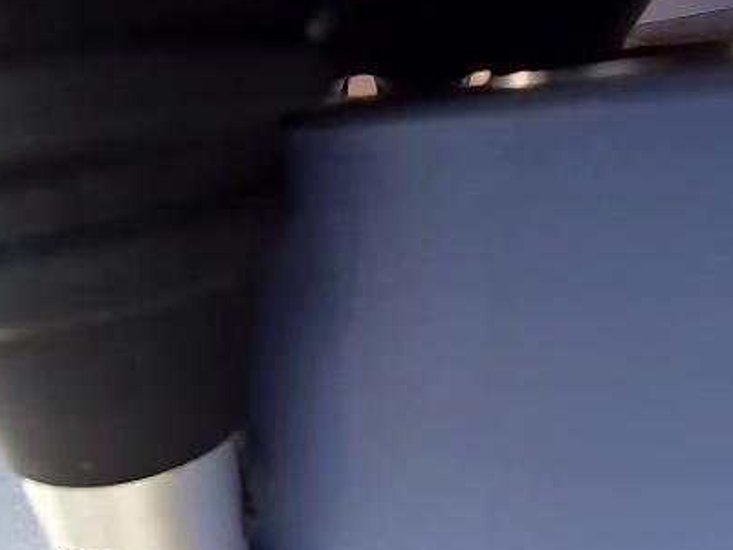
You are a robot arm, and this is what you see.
Depth-wise, point (534, 521) or point (645, 66): which comes first?
Point (645, 66).
how far apart point (77, 393) and point (645, 66)
[millimeters]
About 88 mm.
How far away from the viewer does point (87, 429) sit in millimeters?
About 70 mm.
Let me know the depth of point (446, 197). [millimeters]
About 95 mm.
Measured from the camera, is point (578, 367) farther than point (77, 393)?
Yep.
Depth of point (451, 488) from the viewer in millimeters?
About 121 mm.
